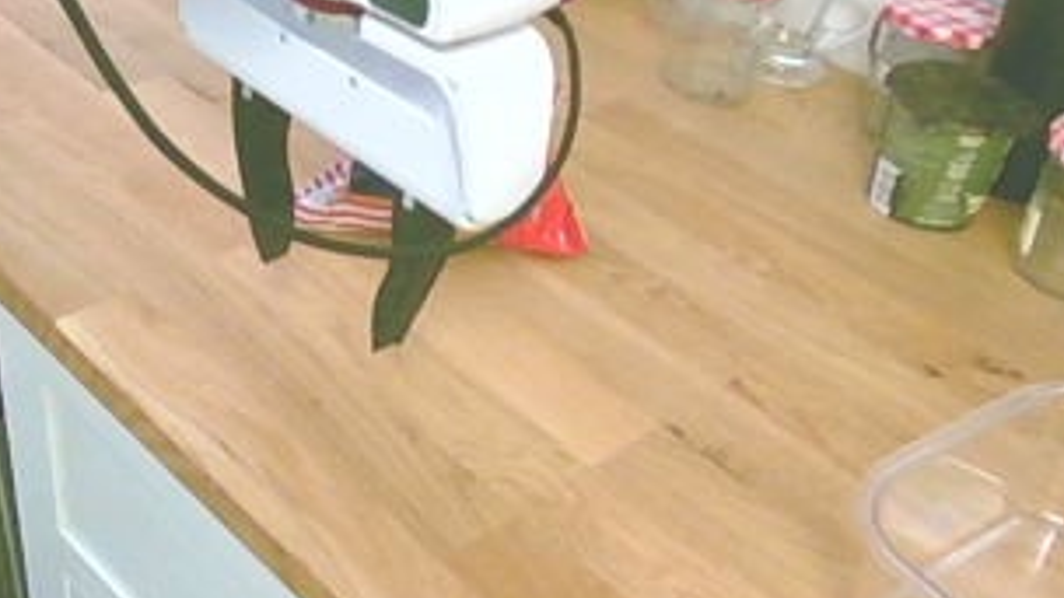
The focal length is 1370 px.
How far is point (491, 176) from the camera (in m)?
0.52
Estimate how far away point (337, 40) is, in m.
0.56
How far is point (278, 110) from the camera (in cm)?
62.5
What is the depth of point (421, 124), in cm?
53.7
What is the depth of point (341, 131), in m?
0.57
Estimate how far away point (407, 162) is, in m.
0.55
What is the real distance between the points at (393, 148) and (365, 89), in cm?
2.7
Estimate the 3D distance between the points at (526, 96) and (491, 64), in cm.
2.2
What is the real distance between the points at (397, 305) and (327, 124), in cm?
8.6
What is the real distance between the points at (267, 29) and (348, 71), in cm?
5.2
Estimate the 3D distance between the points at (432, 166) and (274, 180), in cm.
13.0
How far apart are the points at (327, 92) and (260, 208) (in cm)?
10.0
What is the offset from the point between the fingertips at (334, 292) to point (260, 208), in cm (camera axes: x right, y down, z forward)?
-3.5, -4.0, -0.2
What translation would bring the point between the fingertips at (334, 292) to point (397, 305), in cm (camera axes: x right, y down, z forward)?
3.2, 0.8, -5.0
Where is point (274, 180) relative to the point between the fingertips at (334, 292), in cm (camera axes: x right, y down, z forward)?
-2.7, -5.3, -0.9
